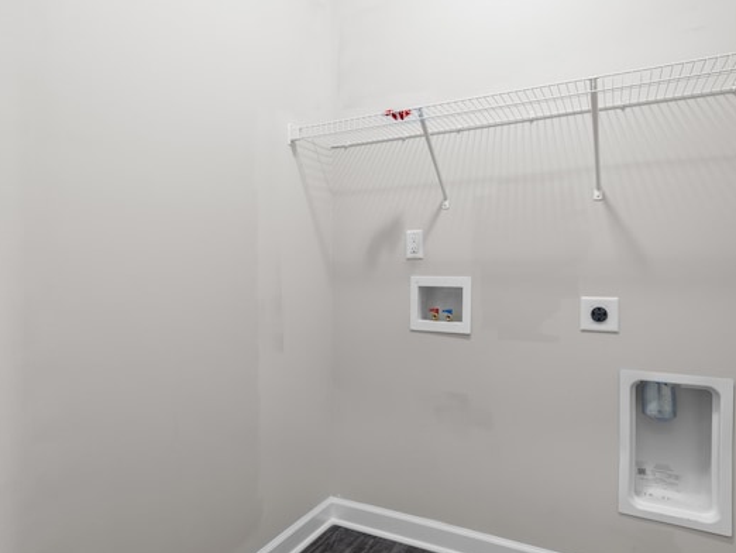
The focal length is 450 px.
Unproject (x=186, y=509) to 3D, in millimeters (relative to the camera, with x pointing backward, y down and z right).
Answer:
(-1362, 700, -543)

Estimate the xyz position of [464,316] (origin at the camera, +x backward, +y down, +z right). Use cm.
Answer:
(-174, 16, 37)

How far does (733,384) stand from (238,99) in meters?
1.81

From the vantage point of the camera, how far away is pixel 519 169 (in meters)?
1.64

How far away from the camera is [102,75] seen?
1.14 meters

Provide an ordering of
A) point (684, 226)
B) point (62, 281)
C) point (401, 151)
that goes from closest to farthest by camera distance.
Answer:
point (62, 281), point (684, 226), point (401, 151)

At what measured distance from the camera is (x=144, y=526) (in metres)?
1.25

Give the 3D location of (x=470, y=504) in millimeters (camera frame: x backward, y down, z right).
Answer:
(-1752, 885, 397)

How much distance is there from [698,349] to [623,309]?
24 centimetres

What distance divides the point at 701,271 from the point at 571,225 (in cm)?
40

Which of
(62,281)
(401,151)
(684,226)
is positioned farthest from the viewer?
(401,151)

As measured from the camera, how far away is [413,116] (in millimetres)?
1697

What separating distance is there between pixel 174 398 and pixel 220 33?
1.16 m

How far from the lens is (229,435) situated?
59.0 inches

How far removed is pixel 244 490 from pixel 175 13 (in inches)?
60.0

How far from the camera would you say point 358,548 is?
181cm

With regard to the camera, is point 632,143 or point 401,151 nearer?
point 632,143

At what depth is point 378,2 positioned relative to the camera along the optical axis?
1.91 m

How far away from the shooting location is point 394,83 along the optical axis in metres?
1.87

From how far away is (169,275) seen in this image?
1.32 m

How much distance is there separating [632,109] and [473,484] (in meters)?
1.46

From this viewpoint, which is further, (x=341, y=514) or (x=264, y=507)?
(x=341, y=514)
